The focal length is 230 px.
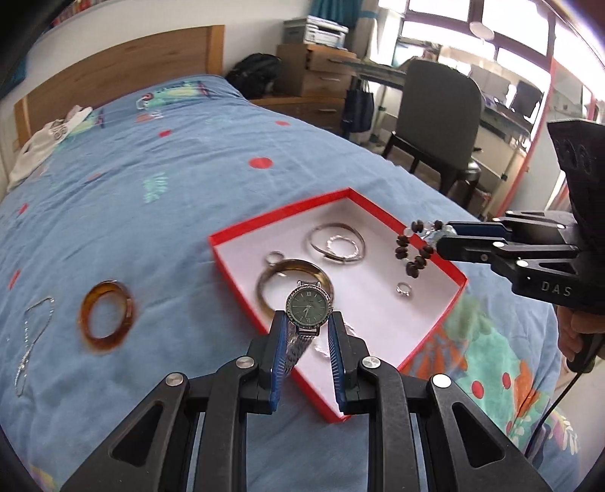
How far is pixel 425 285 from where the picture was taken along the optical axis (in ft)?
0.83

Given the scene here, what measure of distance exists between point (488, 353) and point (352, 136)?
1927mm

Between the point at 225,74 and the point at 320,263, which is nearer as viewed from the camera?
the point at 320,263

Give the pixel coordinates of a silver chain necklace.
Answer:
(30, 341)

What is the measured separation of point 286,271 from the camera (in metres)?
0.25

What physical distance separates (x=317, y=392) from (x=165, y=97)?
4.196ft

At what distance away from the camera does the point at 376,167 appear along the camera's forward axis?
453 millimetres

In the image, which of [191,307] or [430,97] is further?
[430,97]

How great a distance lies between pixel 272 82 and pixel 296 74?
0.709 feet

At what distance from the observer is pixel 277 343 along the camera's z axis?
9.0 centimetres

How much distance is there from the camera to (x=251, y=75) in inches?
43.96

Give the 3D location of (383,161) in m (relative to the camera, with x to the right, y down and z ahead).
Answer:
(0.185, -0.231, 0.506)

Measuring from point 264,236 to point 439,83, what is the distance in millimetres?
996

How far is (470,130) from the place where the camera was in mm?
668

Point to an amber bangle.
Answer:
(106, 322)

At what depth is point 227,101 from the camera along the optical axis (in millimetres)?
841

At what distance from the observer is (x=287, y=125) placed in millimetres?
619

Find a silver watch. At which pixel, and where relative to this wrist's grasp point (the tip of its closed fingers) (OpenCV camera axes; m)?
[307, 309], offset (0.000, -0.009, -0.015)

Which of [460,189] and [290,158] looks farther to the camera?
[460,189]

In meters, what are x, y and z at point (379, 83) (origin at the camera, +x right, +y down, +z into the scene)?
(0.444, -1.066, 1.079)

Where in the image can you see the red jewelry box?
[227, 253]

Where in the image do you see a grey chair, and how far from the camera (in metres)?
(435, 114), 0.752 metres
